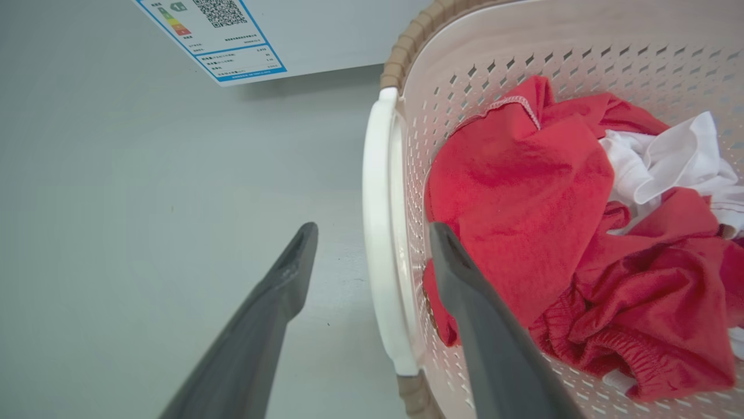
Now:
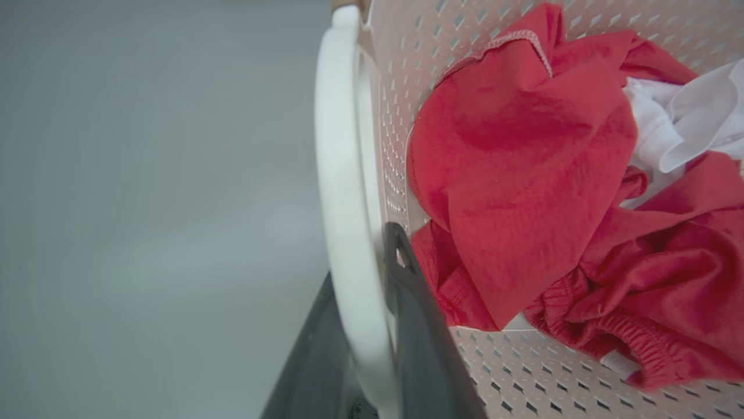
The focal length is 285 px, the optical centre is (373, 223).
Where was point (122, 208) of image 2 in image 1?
[128, 397]
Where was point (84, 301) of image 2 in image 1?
out of view
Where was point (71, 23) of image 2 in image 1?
[116, 160]
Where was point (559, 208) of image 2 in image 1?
moved
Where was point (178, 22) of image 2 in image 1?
[229, 173]
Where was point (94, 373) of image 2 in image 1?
out of view
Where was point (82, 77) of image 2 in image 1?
[116, 225]
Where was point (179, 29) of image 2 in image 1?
[229, 181]
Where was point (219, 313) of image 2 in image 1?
out of view
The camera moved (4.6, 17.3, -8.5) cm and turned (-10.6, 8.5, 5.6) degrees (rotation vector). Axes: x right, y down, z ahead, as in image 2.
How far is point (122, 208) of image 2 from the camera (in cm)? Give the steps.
In image 1: (128, 397)
Lens distortion: too large to triangulate
Depth ≈ 35.4 cm
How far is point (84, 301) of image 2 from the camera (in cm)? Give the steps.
In image 1: out of view, so can't triangulate
Depth ≈ 34.2 cm
